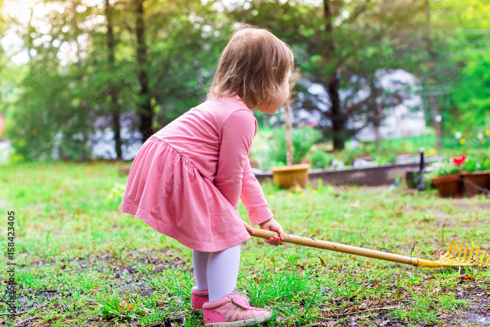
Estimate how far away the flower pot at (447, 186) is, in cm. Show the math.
Edges: (433, 183), (462, 183)
Actual span ≈ 34.9 cm
Span in the image = 462 − 433 = 29 px
Focal length ≈ 380 px
Depth = focal length × actual span / span in the image = 380 × 34.9 / 29 = 457.3 cm
